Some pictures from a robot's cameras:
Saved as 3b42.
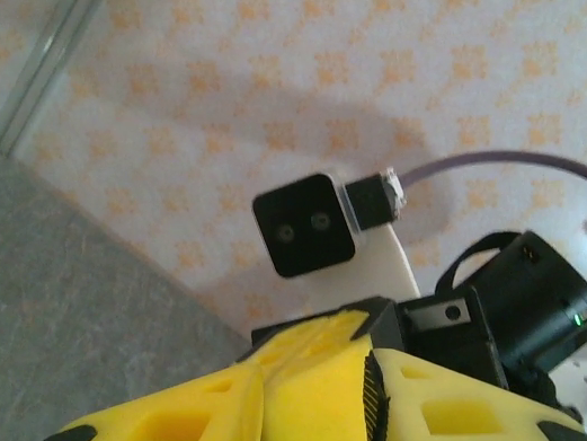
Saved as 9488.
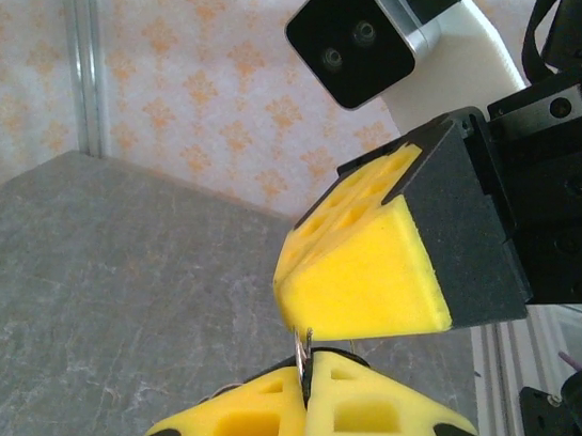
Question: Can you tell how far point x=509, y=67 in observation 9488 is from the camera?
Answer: Approx. 14.0 centimetres.

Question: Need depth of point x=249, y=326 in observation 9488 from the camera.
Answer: Approx. 48.9 centimetres.

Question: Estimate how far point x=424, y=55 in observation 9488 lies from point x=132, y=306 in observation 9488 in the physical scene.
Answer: Approx. 43.7 centimetres.

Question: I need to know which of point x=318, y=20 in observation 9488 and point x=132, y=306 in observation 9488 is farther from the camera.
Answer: Point x=132, y=306 in observation 9488.

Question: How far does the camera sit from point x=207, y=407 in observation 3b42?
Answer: Approx. 7.3 centimetres.

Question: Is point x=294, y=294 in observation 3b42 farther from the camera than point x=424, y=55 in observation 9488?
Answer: Yes.

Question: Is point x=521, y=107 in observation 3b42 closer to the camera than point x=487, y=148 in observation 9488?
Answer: No.

